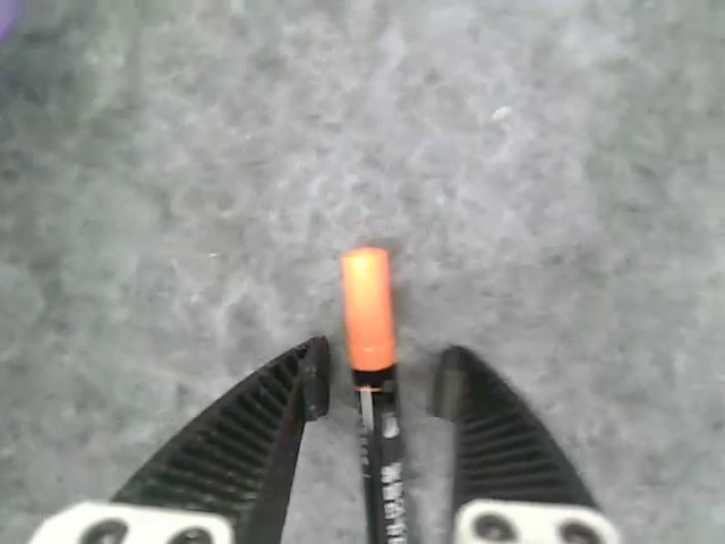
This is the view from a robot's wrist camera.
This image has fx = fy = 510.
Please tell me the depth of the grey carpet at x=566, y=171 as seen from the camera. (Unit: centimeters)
Seen from the camera, the grey carpet at x=566, y=171 lies at a depth of 12.2 centimeters.

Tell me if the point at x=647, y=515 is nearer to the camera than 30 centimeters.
Yep

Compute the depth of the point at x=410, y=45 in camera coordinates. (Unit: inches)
Along the camera's viewing axis, the point at x=410, y=45 is 4.6 inches out.

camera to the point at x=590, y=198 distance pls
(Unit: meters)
In this image, the depth of the point at x=590, y=198 is roughly 0.123 meters.

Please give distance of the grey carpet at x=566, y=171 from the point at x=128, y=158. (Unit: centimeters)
The distance from the grey carpet at x=566, y=171 to the point at x=128, y=158 is 10.4 centimeters.

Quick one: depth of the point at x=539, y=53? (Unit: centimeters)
The estimated depth of the point at x=539, y=53 from the camera is 11.7 centimeters.

